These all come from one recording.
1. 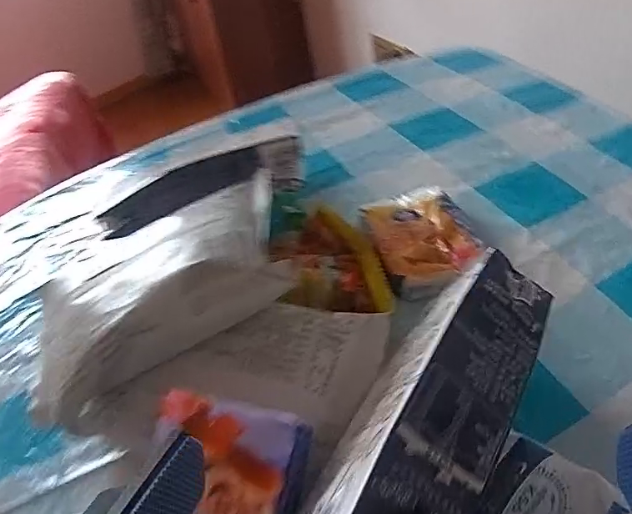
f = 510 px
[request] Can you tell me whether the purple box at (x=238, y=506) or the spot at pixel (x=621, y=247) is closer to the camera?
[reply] The purple box at (x=238, y=506)
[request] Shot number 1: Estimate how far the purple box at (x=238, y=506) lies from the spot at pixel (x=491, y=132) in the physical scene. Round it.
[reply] 33 centimeters
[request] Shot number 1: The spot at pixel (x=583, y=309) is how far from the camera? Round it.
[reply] 23 centimeters
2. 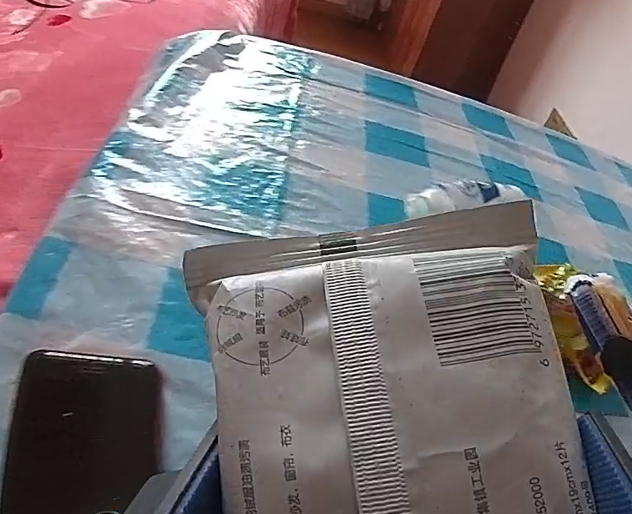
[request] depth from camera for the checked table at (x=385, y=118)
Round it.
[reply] 46 centimeters
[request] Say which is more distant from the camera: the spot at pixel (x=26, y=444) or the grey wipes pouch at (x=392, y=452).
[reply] The spot at pixel (x=26, y=444)
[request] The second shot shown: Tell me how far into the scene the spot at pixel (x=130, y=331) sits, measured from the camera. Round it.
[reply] 23 centimeters
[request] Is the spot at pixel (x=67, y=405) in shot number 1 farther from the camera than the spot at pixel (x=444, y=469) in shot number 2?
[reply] Yes
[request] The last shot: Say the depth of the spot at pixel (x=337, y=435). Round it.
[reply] 10 centimeters
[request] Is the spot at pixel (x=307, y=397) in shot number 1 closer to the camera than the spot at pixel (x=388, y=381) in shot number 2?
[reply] No
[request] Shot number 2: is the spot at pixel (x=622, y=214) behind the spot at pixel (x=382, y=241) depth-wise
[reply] Yes
